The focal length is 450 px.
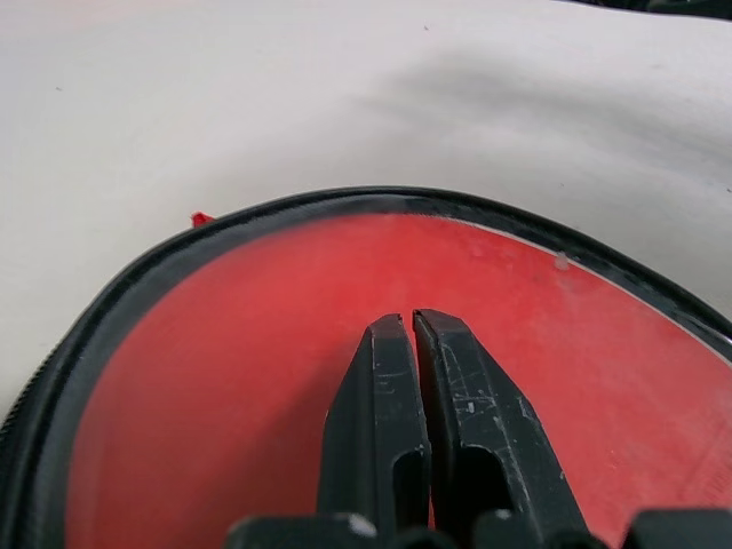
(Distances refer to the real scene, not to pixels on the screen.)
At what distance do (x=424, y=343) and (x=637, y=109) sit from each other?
0.985 ft

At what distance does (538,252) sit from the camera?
0.506ft

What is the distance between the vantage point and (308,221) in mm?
150

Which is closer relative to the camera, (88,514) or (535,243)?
(88,514)

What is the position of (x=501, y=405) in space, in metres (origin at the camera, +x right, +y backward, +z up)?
(0.020, -0.068, -0.019)

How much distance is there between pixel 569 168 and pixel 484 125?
0.197 ft

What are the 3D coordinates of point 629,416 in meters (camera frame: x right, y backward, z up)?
(0.067, -0.114, -0.036)

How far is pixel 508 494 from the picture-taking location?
2.22 inches

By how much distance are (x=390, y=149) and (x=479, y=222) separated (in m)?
0.096

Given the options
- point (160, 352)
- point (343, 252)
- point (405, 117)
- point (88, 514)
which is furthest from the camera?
point (405, 117)

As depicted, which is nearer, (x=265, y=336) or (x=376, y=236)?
(x=265, y=336)

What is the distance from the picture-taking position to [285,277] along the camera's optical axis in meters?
0.132

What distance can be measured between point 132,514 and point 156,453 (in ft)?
0.039

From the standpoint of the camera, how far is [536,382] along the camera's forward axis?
118mm

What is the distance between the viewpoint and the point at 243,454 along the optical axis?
0.314 feet

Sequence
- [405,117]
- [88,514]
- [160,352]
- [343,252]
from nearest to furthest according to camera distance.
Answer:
[88,514] < [160,352] < [343,252] < [405,117]

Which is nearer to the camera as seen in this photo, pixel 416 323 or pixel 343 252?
pixel 416 323

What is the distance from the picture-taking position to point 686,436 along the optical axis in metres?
0.112

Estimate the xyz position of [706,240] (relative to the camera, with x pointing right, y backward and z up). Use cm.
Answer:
(14.6, -19.2, 1.6)

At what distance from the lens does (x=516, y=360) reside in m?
0.122

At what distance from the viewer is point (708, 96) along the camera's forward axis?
0.324 metres

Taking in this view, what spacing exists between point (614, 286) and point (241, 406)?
123mm
